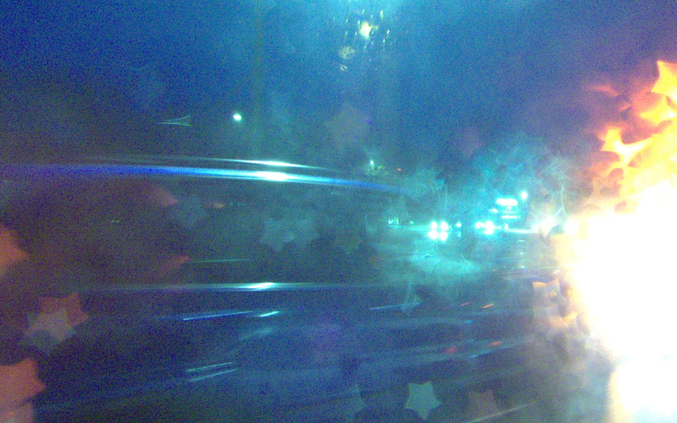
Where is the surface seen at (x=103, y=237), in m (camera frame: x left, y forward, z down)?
(0.90, 1.62, 0.10)

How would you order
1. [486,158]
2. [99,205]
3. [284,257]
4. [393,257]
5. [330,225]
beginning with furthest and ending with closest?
[486,158], [284,257], [330,225], [393,257], [99,205]

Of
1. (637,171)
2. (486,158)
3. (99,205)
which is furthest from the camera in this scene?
(486,158)

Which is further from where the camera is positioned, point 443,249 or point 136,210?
point 443,249

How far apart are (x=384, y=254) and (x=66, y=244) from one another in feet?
4.28

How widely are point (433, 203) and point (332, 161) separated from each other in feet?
2.24

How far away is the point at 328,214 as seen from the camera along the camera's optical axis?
216 centimetres

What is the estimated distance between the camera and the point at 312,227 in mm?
2127

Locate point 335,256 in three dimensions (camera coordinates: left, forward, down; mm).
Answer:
(14, 2052, 216)

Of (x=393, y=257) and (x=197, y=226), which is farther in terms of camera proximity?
(x=393, y=257)

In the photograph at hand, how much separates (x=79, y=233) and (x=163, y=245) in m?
0.29

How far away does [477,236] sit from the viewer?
98.7 inches

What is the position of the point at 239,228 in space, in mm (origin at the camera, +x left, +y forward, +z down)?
(435, 1832, 71)

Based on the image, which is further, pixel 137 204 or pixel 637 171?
pixel 637 171

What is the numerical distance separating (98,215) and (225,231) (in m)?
0.49

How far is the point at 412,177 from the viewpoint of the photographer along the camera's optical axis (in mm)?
2268

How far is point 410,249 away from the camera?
92.8 inches

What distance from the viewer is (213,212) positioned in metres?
1.89

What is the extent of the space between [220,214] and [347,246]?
617 mm

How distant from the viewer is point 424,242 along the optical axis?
229cm

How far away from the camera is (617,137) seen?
2927cm

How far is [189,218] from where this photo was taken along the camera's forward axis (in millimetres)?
1764

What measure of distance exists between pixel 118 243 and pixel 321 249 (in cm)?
95
